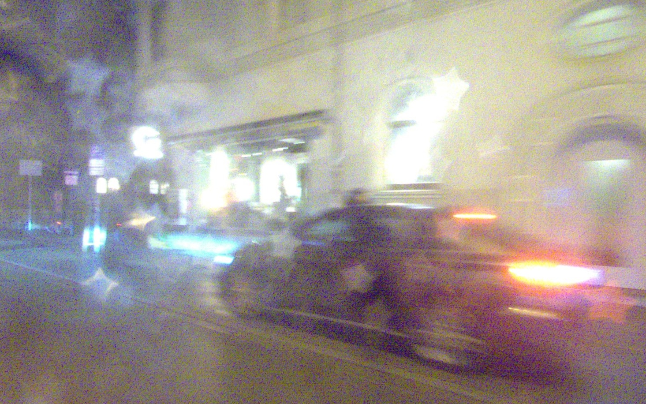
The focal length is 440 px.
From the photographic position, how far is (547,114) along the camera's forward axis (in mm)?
6925

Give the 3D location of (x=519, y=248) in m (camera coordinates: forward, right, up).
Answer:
(3.64, 1.58, -0.36)

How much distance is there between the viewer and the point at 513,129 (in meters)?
7.23

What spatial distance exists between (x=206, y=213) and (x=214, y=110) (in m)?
2.97

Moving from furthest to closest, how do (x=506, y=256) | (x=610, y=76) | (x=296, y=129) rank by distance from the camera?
(x=296, y=129) > (x=610, y=76) > (x=506, y=256)

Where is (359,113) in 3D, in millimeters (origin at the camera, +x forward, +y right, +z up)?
(9073, 742, 1768)

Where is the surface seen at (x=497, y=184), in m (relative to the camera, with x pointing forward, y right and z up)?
(7.37, 2.86, 0.29)

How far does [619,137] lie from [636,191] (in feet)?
2.58

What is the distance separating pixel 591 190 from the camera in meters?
6.86

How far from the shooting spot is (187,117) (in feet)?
41.2

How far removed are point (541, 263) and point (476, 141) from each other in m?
4.42

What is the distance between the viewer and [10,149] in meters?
37.2

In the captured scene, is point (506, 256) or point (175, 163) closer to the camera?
point (506, 256)

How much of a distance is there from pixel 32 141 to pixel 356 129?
39472 mm

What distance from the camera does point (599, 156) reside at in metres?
6.77

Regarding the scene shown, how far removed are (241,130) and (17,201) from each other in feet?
119

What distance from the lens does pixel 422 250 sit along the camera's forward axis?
4066 mm

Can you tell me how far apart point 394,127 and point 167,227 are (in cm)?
762

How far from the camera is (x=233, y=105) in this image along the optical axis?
1156cm

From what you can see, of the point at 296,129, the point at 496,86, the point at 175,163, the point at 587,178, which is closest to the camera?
the point at 587,178

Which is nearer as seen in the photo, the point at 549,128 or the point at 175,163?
the point at 549,128

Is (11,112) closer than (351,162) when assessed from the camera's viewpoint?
No

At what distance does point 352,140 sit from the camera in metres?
9.18
